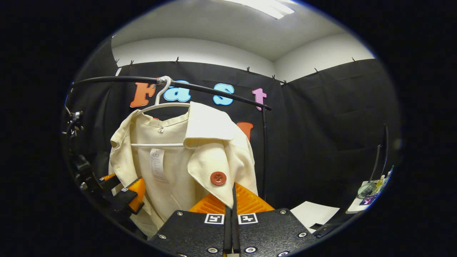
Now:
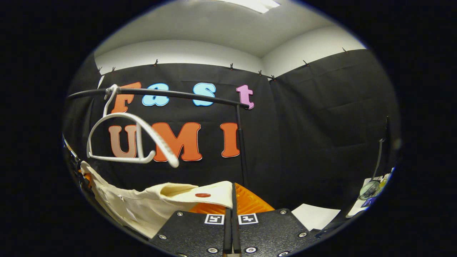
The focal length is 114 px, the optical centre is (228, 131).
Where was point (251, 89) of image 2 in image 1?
[265, 92]
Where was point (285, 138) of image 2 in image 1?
[293, 140]
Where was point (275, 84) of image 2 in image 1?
[287, 89]
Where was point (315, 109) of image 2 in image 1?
[322, 115]
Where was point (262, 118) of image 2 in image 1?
[274, 120]
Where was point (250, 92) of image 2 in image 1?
[264, 95]
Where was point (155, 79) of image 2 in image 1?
[176, 76]
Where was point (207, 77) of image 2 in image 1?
[226, 78]
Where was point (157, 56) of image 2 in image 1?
[177, 54]
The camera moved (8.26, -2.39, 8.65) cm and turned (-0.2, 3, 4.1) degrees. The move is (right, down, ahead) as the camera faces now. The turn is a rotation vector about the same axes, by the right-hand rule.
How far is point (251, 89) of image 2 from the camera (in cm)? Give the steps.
In image 1: (265, 92)
Lens distortion: too large to triangulate
Depth ≈ 115.6 cm
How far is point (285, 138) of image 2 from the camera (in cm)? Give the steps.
In image 1: (293, 140)
Lens distortion: too large to triangulate
Depth ≈ 112.8 cm
